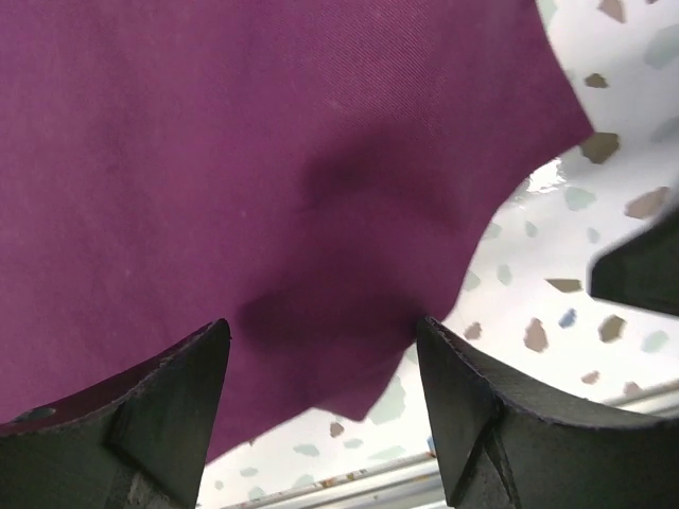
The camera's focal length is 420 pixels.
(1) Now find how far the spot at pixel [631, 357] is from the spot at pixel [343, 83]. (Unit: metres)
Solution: 0.214
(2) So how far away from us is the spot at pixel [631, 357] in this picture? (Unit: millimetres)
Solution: 223
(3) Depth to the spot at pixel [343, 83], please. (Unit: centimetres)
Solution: 12.4
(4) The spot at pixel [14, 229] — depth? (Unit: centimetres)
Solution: 14.9
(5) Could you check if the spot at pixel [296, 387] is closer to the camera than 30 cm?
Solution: Yes
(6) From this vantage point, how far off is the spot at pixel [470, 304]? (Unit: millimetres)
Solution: 219
